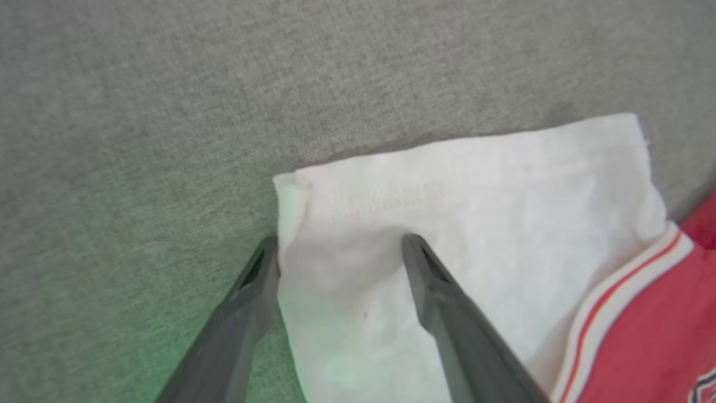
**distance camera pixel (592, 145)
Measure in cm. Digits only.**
13

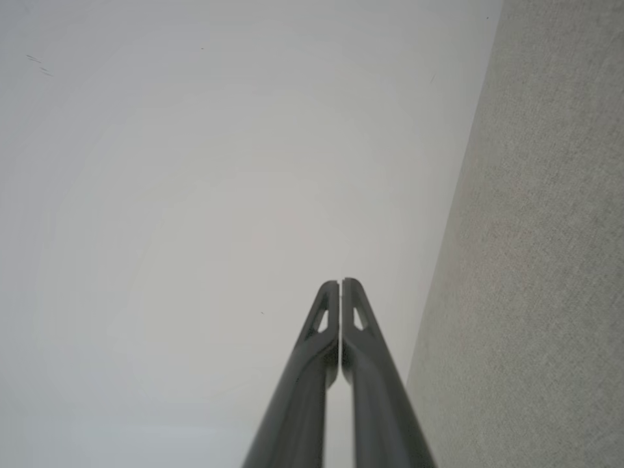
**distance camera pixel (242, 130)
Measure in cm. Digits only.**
46

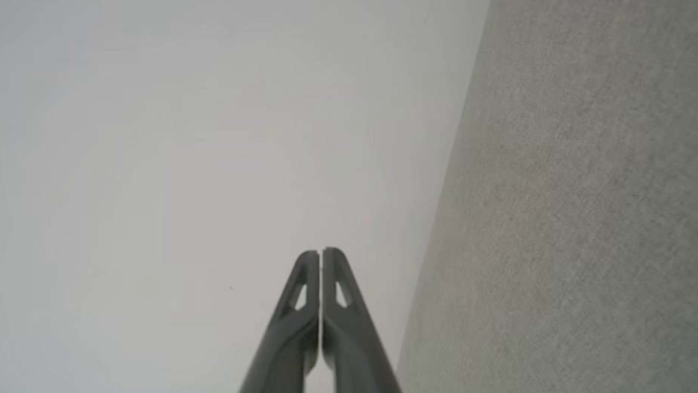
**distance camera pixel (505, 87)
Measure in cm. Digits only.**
30

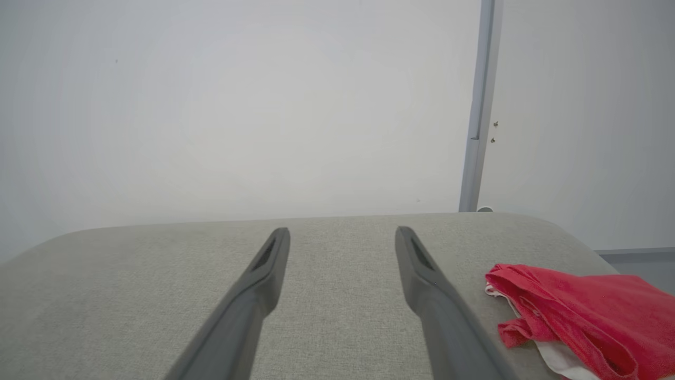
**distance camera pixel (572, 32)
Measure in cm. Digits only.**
51

